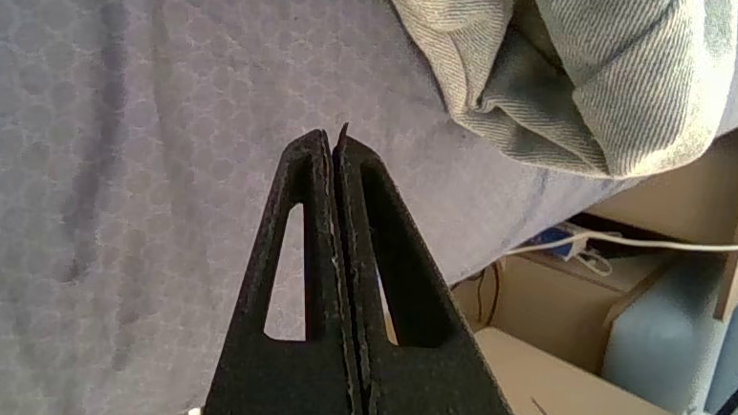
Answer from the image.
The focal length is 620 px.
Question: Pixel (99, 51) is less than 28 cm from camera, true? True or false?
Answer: True

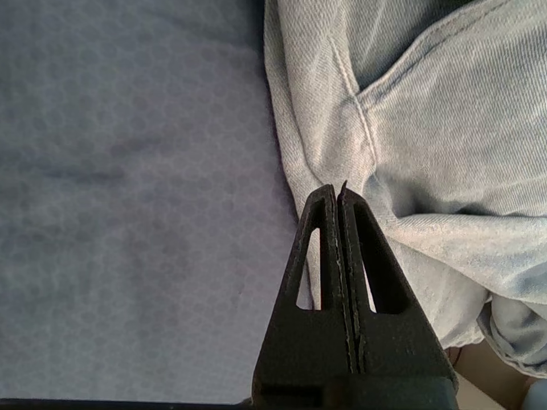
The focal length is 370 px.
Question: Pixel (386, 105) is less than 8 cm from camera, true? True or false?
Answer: False

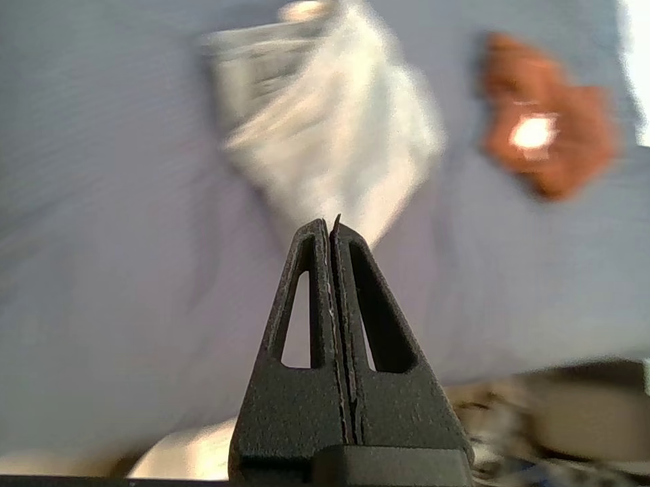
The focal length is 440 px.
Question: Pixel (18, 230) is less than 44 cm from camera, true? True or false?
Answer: True

